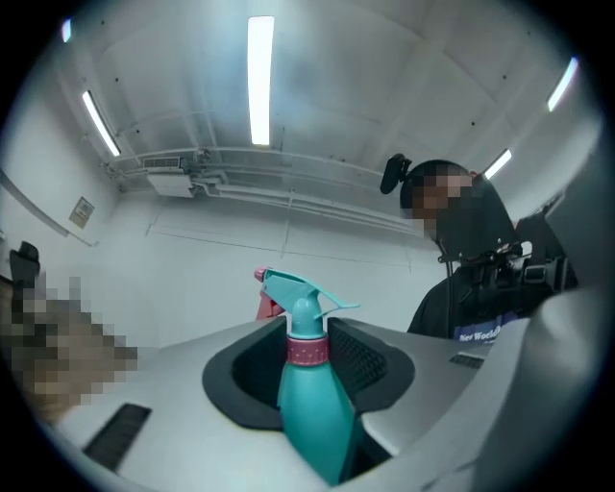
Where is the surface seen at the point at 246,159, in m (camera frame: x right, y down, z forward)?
(-1.387, -1.919, 2.871)

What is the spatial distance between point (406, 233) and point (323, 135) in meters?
3.220

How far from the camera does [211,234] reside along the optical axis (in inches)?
107.11

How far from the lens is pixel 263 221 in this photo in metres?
3.095

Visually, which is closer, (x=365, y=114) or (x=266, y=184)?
(x=365, y=114)

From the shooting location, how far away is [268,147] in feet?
9.195

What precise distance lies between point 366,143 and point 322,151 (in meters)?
1.005

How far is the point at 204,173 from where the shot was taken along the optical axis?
246.2 centimetres

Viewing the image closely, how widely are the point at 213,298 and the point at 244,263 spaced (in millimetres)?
853

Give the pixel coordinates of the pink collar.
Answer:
(307, 352)

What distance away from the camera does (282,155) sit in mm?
2871

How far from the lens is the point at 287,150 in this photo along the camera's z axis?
289.1 cm

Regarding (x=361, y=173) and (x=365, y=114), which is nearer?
(x=365, y=114)

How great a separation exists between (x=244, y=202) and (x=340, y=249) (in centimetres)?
247.5

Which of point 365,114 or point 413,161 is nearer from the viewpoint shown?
point 365,114

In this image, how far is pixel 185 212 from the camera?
279.3cm

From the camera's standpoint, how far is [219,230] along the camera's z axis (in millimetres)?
2804

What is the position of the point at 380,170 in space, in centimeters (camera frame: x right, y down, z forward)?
(184.4, -187.5, 326.4)
